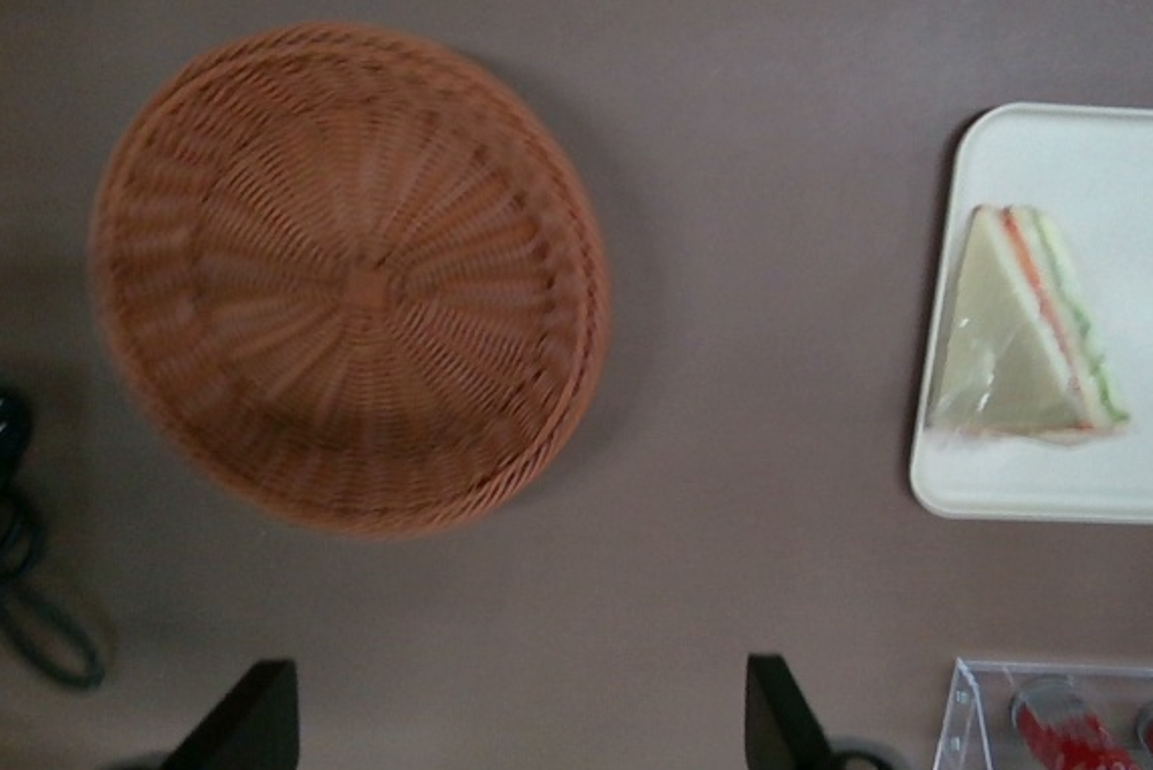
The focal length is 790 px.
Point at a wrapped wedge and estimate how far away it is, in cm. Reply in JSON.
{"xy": [1022, 336], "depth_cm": 48.5}
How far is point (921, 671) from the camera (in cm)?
57.1
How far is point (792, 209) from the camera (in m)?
0.48
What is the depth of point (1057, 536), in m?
0.54
